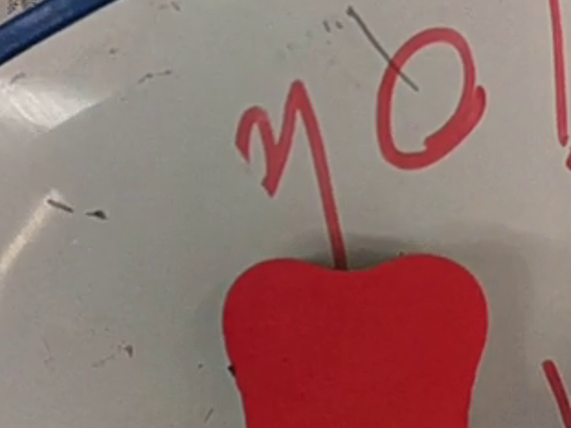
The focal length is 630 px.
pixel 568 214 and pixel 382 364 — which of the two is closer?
pixel 382 364

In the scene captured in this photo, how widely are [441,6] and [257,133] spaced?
0.037 meters

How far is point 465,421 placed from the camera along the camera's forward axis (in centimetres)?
8.1

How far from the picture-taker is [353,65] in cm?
9.7

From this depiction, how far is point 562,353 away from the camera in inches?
4.61

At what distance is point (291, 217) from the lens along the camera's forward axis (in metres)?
0.103

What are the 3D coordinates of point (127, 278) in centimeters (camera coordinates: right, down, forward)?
(-2.6, 1.1, 10.1)

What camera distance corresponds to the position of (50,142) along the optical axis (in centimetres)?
9.4

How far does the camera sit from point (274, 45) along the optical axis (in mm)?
95

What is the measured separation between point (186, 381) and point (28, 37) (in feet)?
0.206

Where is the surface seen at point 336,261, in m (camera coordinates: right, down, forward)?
(0.009, 0.008, 0.105)

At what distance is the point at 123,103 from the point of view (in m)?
0.094

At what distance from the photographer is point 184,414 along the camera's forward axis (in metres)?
0.109

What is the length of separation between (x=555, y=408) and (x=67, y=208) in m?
0.104

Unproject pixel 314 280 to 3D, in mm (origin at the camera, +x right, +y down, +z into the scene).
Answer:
(4, 9, 89)

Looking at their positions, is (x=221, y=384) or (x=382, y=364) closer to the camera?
(x=382, y=364)

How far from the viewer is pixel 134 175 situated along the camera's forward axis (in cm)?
9.7

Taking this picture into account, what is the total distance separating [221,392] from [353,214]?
39 mm
